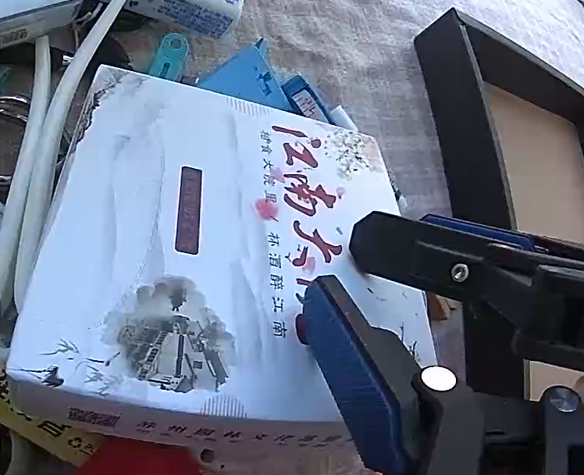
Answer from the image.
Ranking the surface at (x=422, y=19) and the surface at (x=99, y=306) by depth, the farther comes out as the surface at (x=422, y=19).
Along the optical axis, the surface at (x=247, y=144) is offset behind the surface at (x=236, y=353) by 4 cm.
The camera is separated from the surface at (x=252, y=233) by 14 cm.
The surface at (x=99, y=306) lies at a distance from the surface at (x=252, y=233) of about 5 cm.
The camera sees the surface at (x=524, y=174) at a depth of 41 cm.
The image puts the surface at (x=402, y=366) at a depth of 9 cm.
